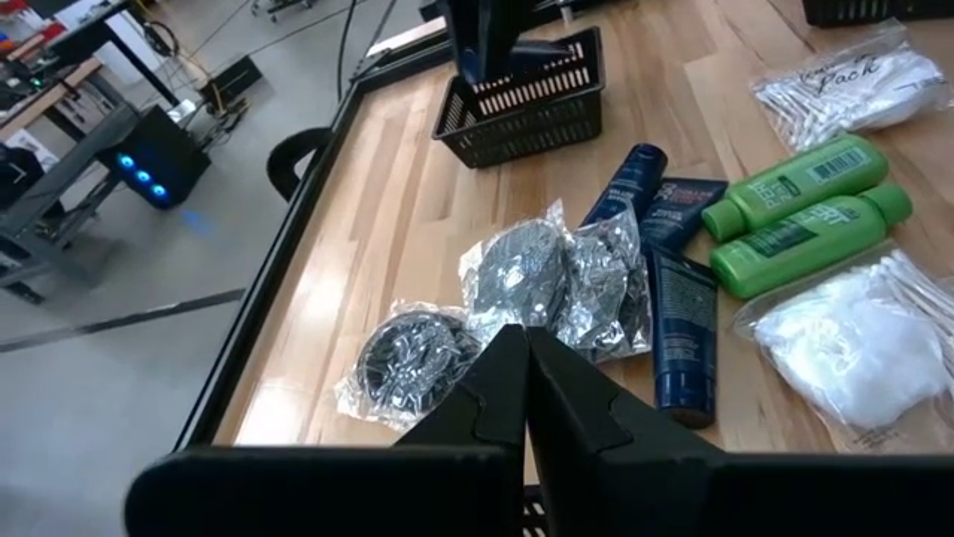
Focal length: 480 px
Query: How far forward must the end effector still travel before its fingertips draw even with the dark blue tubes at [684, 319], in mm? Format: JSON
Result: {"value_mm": 134}
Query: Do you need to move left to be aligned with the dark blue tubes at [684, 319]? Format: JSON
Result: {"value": false}
